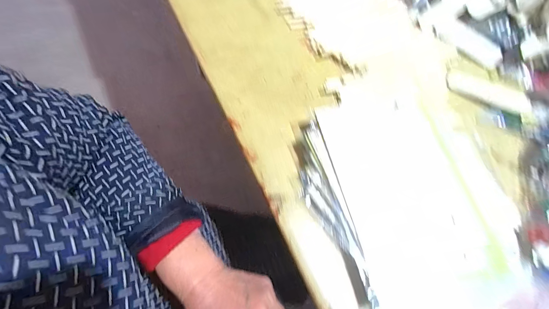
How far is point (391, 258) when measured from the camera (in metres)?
0.294

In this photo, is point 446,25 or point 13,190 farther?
point 446,25

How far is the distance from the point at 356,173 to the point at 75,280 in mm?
271

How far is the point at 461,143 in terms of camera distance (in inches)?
13.50

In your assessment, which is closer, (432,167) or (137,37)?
(432,167)

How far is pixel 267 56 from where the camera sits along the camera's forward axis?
1.305 feet

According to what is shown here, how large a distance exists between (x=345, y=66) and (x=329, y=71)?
2.5 cm

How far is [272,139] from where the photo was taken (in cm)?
34.2

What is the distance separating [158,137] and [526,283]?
1153 millimetres

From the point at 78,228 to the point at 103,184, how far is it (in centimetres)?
12.5

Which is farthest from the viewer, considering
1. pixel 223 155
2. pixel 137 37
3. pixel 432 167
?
pixel 137 37

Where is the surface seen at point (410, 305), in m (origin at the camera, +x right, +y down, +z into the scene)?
(0.131, 0.146, 0.271)

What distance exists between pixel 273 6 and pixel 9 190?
1.325 ft

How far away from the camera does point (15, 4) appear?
4.152 ft

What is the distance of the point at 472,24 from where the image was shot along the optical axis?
417 mm

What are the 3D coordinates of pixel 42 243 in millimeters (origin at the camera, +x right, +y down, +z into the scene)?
(-125, 48, 151)

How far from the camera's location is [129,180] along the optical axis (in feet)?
0.964

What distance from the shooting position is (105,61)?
1.286m

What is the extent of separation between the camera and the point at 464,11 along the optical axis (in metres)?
0.417

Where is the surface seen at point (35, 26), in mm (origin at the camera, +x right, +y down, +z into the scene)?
(-1084, -578, 1269)

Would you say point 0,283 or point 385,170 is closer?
point 0,283

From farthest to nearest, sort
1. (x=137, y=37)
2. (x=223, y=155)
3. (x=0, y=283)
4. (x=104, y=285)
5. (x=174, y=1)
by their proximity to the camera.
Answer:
(x=137, y=37) > (x=223, y=155) > (x=174, y=1) > (x=104, y=285) > (x=0, y=283)

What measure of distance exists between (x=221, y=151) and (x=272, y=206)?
0.806 meters
